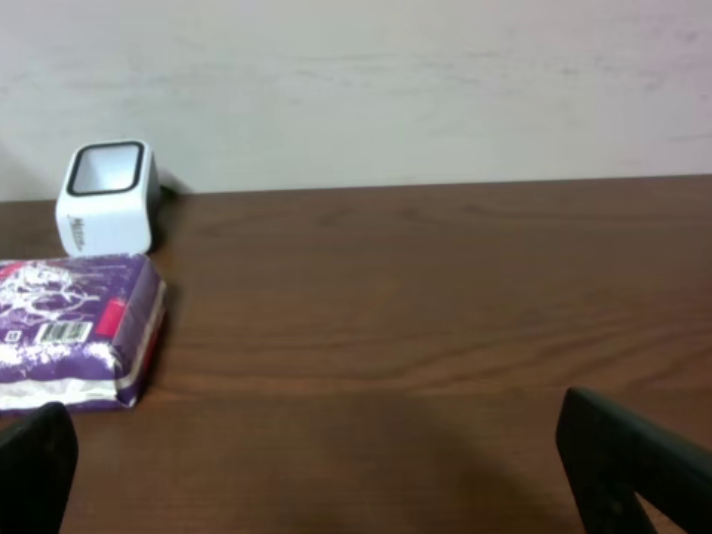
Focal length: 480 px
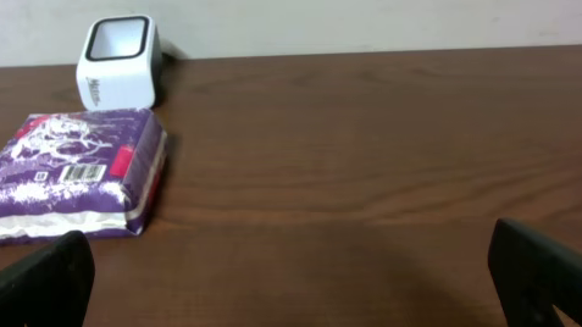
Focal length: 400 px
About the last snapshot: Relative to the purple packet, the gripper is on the right.
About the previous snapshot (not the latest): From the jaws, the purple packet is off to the left as seen in the photo.
